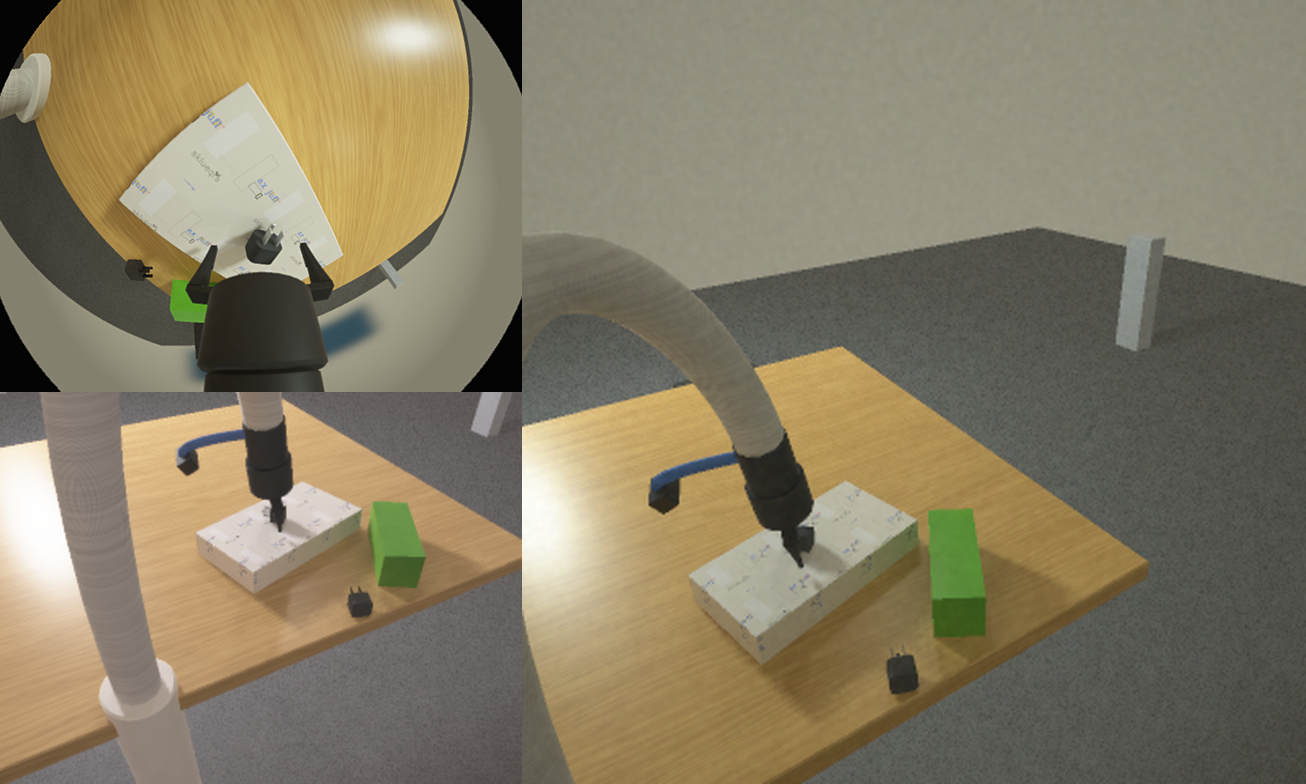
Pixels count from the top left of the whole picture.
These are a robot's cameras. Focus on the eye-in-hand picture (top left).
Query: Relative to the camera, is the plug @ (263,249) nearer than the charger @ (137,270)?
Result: yes
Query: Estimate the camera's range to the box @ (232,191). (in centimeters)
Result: 14.1 cm from the camera.
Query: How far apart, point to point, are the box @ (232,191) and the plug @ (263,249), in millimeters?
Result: About 56 mm, straight-line.
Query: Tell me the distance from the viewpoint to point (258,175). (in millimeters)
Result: 138 mm from the camera.
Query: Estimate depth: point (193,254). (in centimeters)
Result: Depth: 17.0 cm.
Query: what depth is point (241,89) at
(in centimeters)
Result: It's about 10.1 cm away.
